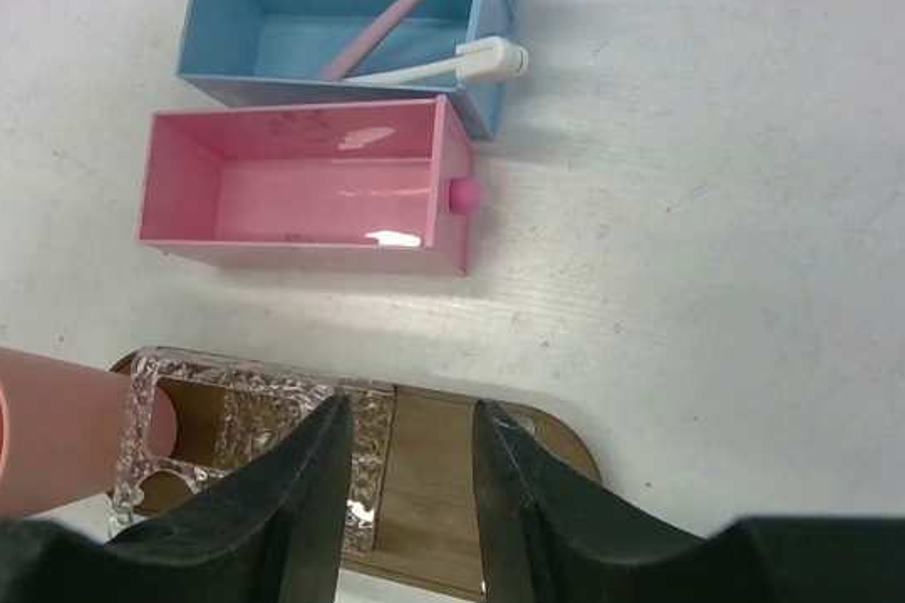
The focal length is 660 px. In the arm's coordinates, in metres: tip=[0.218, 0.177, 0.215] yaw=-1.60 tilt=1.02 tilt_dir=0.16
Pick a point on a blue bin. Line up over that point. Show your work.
Blue bin: at (275, 10)
Going straight down, the gripper lands at: (534, 415)
Gap right in the image ≈ -0.151 m
Gap up in the image ≈ 0.251 m
Image right, in the arm's axes = (cos(yaw), sin(yaw)) = (cos(-1.60), sin(-1.60)) = (-0.029, -1.000)
Image up, in the arm's axes = (-sin(yaw), cos(yaw)) = (1.000, -0.029)
Move = gap right · image right + gap up · image up = -0.151 · (-0.029, -1.000) + 0.251 · (1.000, -0.029) = (0.255, 0.144) m
New position = tip + move = (0.218, 0.177) + (0.255, 0.144) = (0.473, 0.321) m
Length of the move = √(0.255² + 0.144²) = 0.293 m
Lined up before moving (within 0.02 m)? 0.293 ≥ 0.02, so no
